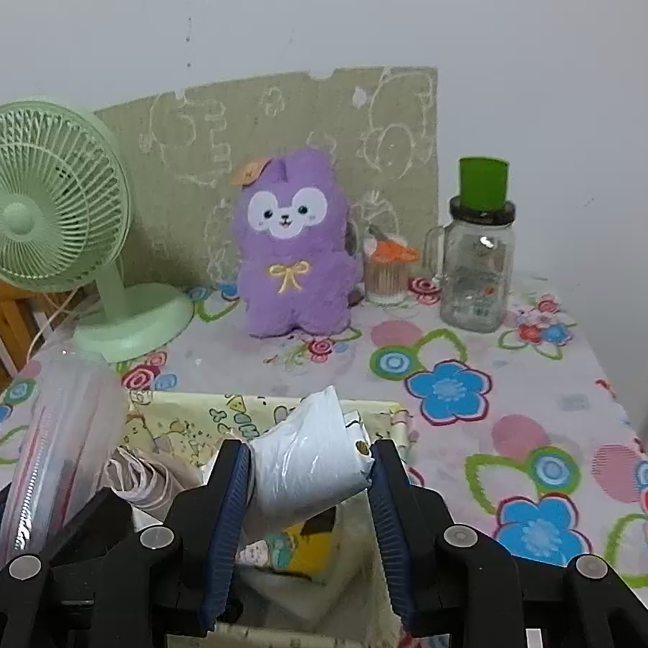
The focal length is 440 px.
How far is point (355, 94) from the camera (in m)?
0.468
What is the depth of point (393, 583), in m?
0.076
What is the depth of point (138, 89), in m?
0.480
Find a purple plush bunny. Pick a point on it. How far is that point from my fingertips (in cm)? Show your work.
Where the fingertips would meet: pixel (310, 464), depth ≈ 12.9 cm
Purple plush bunny: pixel (296, 273), depth ≈ 46.9 cm
Ahead = object depth − fingertip depth = 46.9 − 12.9 = 34.0 cm
Right of the fingertips ≈ -1.2 cm
Down from the fingertips ≈ -11.0 cm
Straight-line distance = √(ahead² + right² + down²) = √(34.0² + (-1.2)² + (-11.0)²) = 35.8 cm
